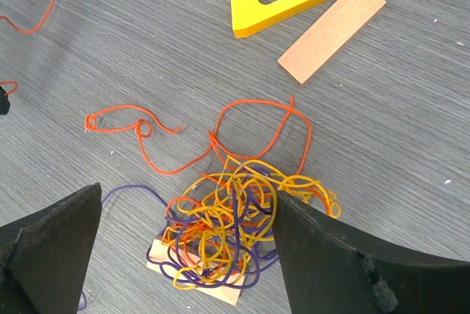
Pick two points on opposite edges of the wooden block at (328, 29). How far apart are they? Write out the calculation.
Physical span ≈ 2.5 cm
Edge pixels: (318, 19), (344, 44)
Span in pixels = √((344 − 318)² + (44 − 19)²) = 36 px
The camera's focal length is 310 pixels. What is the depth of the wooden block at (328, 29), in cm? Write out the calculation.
Depth = focal length × physical span ÷ span in pixels = 310 × 2.5 ÷ 36 = 21.5 cm
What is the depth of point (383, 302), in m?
0.064
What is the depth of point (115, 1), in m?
0.284
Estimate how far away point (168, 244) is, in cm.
22.7
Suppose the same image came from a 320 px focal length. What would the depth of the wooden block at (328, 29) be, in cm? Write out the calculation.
Depth = focal length × physical span ÷ span in pixels = 320 × 2.5 ÷ 36 = 22.2 cm
